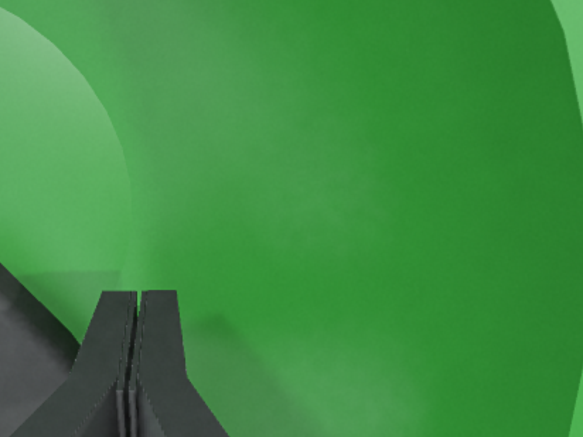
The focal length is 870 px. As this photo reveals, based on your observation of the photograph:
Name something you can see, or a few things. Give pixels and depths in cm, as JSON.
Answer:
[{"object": "bowl", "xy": [87, 144], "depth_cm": 13.7}]

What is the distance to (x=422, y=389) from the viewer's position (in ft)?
0.41

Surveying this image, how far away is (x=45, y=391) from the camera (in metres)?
0.14

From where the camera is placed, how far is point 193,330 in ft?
0.49

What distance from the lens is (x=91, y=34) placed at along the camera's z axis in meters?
0.13

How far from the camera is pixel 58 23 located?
12.8 centimetres
